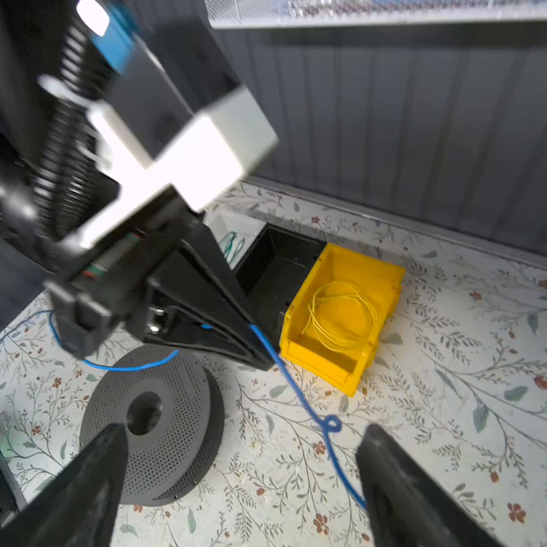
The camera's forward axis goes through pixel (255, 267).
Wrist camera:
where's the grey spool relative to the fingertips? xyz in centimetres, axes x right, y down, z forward (-11.0, 12.8, 34.6)
